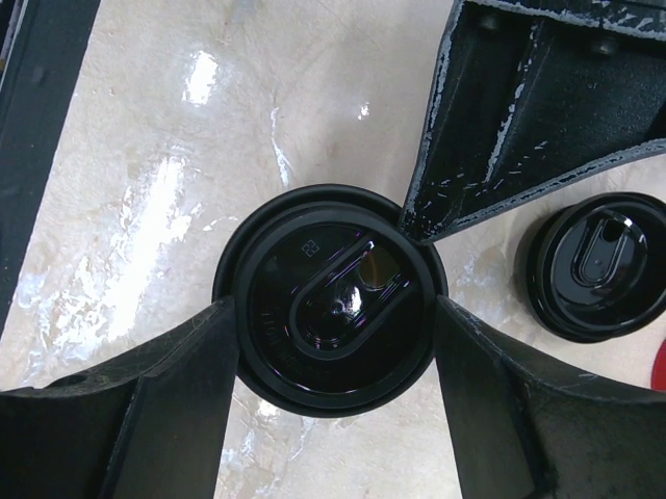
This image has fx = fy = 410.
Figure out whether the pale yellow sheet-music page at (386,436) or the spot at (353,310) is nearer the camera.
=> not visible
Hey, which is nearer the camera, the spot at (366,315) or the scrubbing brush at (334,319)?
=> no scrubbing brush visible
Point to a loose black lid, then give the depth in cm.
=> (598,265), 26 cm
